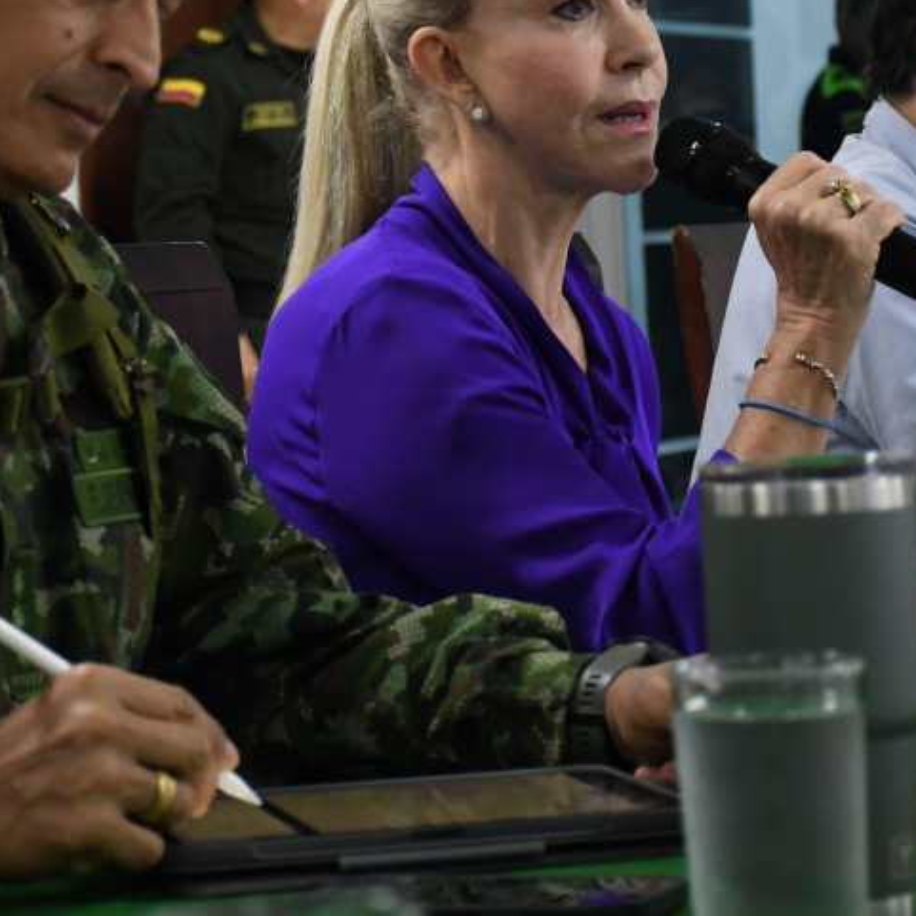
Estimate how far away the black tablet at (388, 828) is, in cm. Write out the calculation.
Edges: (172, 841), (679, 805)
Actual span ≈ 22.9 cm
Span in the image = √((679 − 172)² + (841 − 805)²) = 508 px
Focal length ≈ 2030 px
Depth = focal length × actual span / span in the image = 2030 × 22.9 / 508 = 91.5 cm
